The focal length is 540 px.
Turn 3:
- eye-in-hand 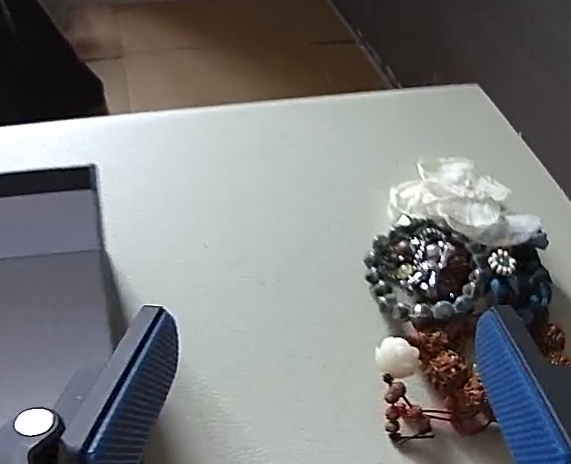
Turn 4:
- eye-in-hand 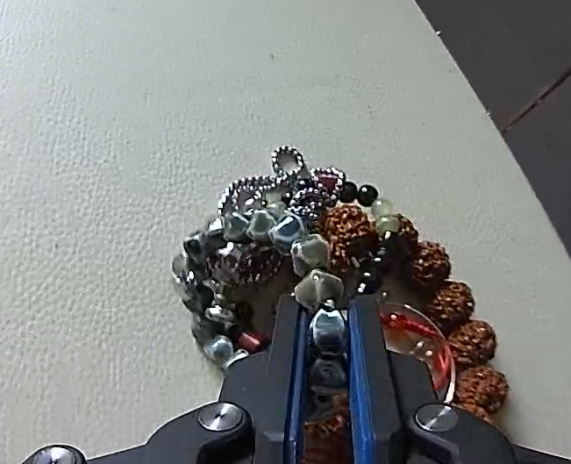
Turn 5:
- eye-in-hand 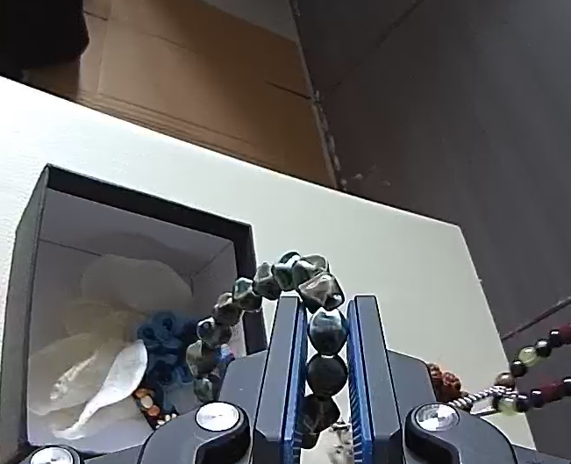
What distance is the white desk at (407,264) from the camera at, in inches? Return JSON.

{"estimate_in": 16.8}

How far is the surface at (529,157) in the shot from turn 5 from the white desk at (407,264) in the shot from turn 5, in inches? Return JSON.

{"estimate_in": 20.6}

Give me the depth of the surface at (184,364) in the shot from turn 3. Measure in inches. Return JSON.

{"estimate_in": 9.1}

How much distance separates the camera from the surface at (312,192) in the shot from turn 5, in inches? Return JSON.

{"estimate_in": 15.9}

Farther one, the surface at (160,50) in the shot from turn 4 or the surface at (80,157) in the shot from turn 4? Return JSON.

{"estimate": "surface at (160,50) in the shot from turn 4"}

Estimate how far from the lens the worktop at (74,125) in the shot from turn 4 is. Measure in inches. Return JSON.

{"estimate_in": 7.0}

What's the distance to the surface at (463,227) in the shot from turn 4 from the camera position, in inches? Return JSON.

{"estimate_in": 8.8}

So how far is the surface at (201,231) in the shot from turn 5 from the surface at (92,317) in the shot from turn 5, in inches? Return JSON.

{"estimate_in": 2.6}

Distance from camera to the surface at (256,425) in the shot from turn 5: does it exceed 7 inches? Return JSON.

{"estimate": false}

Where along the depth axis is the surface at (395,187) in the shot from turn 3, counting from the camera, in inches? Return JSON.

{"estimate_in": 12.1}

